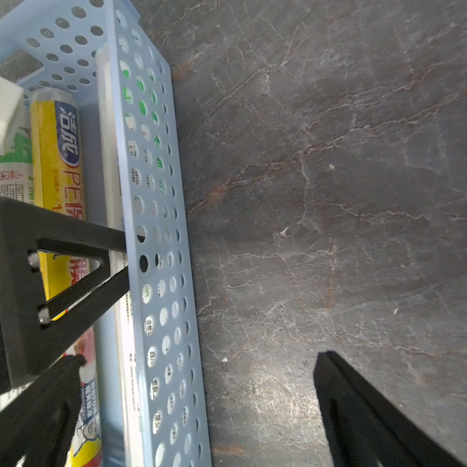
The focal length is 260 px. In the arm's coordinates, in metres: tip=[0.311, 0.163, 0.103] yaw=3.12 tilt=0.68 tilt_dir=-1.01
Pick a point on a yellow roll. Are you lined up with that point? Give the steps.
Yellow roll: pixel (58, 162)
Spot straight below the gripper: (254, 317)
Gap right in the image ≈ -0.155 m
Gap up in the image ≈ 0.112 m
Image right, in the arm's axes = (cos(yaw), sin(yaw)) = (cos(3.12), sin(3.12)) = (-1.000, 0.022)
Image up, in the arm's axes = (-sin(yaw), cos(yaw)) = (-0.022, -1.000)
Move = gap right × image right + gap up × image up = -0.155 × (-1.000, 0.022) + 0.112 × (-0.022, -1.000) = (0.153, -0.115) m
Target = tip + move = (0.311, 0.163) + (0.153, -0.115) = (0.464, 0.048) m
Distance to move = √(0.153² + (-0.115)²) = 0.191 m
Lined up (within 0.02 m)? 0.191 ≥ 0.02, so no
